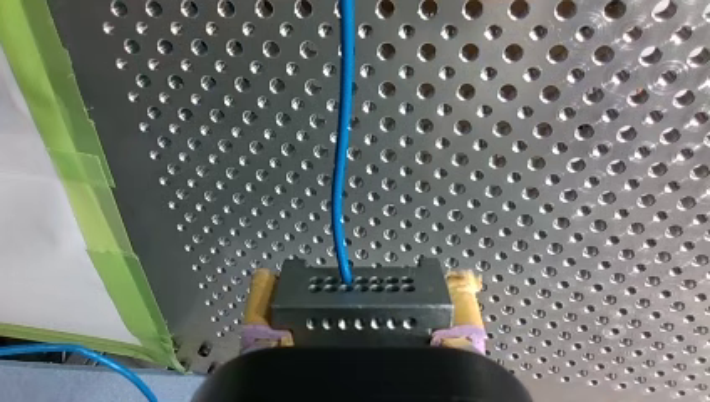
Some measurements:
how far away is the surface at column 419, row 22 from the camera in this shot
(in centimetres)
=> Approx. 24 centimetres.
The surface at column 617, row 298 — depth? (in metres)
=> Approx. 0.32 metres.
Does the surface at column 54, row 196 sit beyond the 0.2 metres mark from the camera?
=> Yes.
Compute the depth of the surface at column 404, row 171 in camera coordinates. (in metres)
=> Approx. 0.30 metres.
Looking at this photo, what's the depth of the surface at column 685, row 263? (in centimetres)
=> Approx. 30 centimetres.
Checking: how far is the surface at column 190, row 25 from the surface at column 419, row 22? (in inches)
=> Approx. 5 inches.
